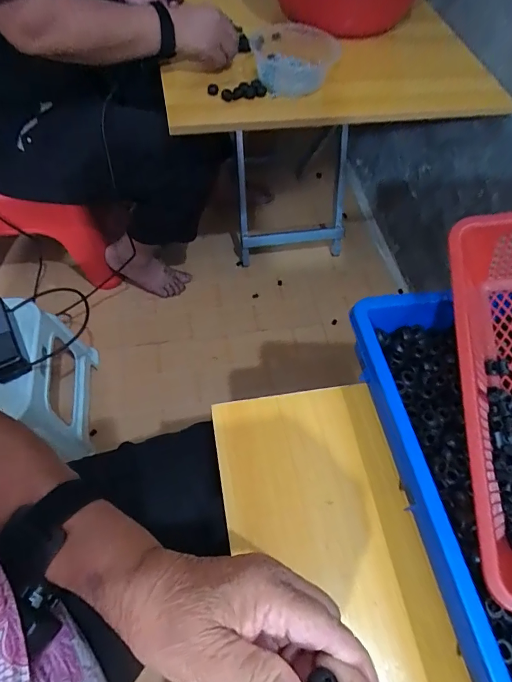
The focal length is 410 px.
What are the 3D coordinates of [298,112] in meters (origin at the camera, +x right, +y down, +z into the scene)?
(0.071, -0.378, 0.662)

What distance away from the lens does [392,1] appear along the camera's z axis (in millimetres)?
795

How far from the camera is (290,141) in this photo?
3.984 ft

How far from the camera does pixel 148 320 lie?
101.4 cm

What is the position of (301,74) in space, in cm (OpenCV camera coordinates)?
(8.0, -47.3, 70.8)

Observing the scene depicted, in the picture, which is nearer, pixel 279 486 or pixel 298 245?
pixel 279 486

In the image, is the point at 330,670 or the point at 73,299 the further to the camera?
the point at 73,299

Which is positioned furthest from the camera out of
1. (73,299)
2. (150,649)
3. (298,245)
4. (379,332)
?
(298,245)

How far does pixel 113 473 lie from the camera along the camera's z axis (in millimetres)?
409

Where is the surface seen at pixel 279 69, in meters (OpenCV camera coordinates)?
(0.042, -0.482, 0.709)

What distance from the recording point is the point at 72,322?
3.043 feet

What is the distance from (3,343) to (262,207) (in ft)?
2.95

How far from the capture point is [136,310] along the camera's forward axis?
40.21 inches

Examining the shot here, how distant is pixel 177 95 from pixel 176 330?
0.53 m

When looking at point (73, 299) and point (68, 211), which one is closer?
point (68, 211)

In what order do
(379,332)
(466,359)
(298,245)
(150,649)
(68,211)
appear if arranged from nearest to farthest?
(150,649), (466,359), (379,332), (68,211), (298,245)

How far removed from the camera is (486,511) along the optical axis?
11.85 inches

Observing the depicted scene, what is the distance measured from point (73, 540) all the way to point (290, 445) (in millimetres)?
195

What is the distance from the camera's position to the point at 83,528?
0.25m

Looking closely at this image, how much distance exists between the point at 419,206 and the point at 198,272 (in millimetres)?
608

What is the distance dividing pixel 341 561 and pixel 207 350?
716 mm

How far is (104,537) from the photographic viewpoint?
9.62 inches

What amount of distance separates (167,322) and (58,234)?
31.8 cm
